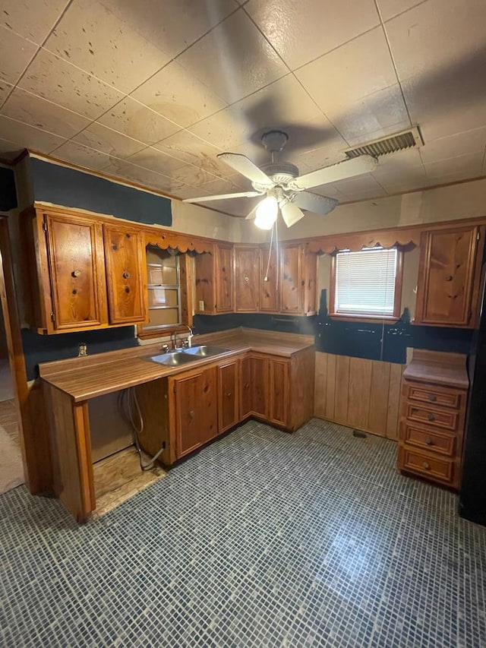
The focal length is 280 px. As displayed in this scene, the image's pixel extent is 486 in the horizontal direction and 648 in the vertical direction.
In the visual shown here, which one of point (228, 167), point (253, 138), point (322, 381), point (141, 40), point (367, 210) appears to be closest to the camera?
point (141, 40)

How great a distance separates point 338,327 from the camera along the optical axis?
3297mm

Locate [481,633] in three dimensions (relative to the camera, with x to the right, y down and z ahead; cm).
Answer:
(115, 149, 136)

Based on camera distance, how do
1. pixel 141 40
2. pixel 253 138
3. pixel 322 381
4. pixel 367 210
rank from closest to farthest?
pixel 141 40 < pixel 253 138 < pixel 367 210 < pixel 322 381

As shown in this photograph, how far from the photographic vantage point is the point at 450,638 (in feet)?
4.39

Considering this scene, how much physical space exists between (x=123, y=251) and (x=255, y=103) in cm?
155

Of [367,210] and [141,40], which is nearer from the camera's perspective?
[141,40]

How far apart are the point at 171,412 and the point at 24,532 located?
1216 millimetres

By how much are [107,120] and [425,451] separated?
10.7 feet

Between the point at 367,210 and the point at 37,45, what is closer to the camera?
the point at 37,45

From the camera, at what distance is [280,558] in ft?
5.69

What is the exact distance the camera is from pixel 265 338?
3857mm

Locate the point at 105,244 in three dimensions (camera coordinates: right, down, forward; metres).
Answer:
(-1.11, -0.64, 2.28)

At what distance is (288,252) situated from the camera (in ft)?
11.2

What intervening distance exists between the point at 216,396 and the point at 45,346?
5.15ft

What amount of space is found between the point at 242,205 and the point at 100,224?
1.58m

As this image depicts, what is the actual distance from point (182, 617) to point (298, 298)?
2.78 metres

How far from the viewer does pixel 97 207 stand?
2.36 meters

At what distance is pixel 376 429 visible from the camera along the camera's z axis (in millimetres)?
3129

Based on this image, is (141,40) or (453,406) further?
(453,406)

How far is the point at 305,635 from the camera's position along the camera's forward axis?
135 cm

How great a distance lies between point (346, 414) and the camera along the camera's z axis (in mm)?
3322

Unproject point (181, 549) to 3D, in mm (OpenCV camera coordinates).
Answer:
(-391, 1441, 1798)
